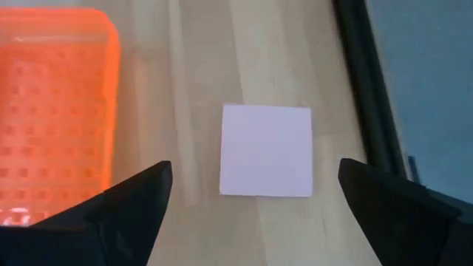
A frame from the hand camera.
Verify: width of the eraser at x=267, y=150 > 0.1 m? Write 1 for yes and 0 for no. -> 0
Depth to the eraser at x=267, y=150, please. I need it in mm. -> 206 mm
